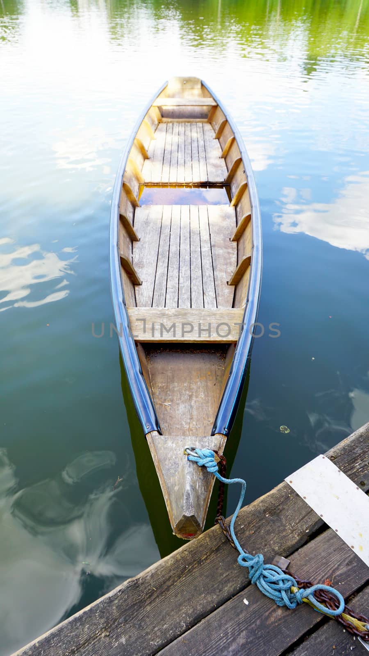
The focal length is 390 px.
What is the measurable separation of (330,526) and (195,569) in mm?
896

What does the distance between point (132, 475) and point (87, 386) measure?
1198mm

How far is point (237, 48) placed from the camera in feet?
69.7

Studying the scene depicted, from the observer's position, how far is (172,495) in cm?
232

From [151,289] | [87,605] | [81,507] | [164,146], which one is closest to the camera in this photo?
[87,605]

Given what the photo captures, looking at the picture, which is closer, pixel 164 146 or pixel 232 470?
pixel 232 470

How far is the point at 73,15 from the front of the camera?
31.6 metres

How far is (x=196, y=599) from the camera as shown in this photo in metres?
2.16

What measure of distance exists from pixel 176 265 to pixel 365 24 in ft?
98.7

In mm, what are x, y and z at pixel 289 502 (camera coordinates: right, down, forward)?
(698, 1161, 2607)

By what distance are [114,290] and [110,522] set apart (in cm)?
204

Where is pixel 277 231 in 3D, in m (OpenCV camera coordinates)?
(1.67, -1.74, 7.05)

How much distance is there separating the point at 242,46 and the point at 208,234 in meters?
21.9

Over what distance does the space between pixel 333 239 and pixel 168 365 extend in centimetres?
452

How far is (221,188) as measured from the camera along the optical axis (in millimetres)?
6848

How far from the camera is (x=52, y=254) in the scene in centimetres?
634

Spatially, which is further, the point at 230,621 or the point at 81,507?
the point at 81,507

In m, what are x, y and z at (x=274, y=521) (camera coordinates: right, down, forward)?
(0.58, 1.23, 2.51)

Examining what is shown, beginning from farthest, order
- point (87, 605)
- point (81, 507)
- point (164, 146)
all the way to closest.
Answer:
point (164, 146) → point (81, 507) → point (87, 605)

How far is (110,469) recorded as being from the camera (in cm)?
353

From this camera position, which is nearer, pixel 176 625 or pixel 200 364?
pixel 176 625

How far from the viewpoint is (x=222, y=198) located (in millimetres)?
6574

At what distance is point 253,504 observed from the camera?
2.62 m
